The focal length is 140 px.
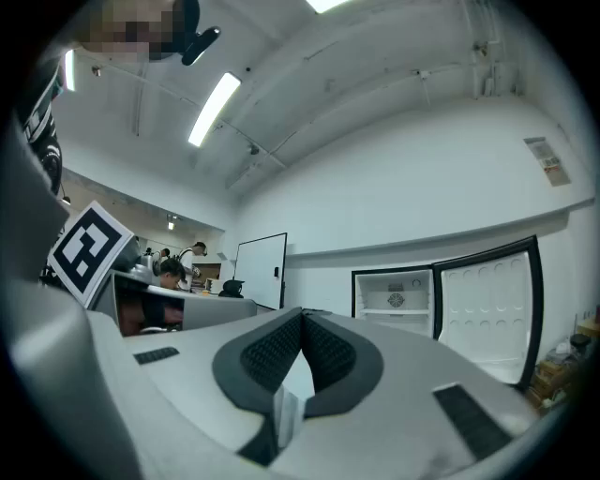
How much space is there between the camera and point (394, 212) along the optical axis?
1.093 meters

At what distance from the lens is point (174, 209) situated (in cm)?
225.6

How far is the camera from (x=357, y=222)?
1297mm

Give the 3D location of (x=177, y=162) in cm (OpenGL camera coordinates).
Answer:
(-270.4, 166.0, -230.0)

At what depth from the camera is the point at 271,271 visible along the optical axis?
1666 mm

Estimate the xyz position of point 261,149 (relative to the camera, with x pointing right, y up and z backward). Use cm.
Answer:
(-64.2, 143.1, -202.1)

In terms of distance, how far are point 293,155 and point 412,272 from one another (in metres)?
2.370

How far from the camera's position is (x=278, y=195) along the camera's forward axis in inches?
91.73

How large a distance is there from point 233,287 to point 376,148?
222.1 cm

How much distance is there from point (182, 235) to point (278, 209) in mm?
4830

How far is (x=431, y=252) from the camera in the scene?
35.16 inches

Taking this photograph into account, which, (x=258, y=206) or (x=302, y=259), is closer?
(x=302, y=259)

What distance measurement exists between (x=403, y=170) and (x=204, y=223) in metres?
3.486

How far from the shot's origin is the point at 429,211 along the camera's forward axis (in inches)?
35.24

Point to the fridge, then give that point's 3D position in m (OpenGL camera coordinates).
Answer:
(399, 301), at (0.576, -0.368, -0.687)

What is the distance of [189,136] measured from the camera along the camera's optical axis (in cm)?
147.1

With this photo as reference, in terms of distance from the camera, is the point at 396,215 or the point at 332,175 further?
the point at 332,175

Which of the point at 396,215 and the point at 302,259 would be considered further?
the point at 302,259
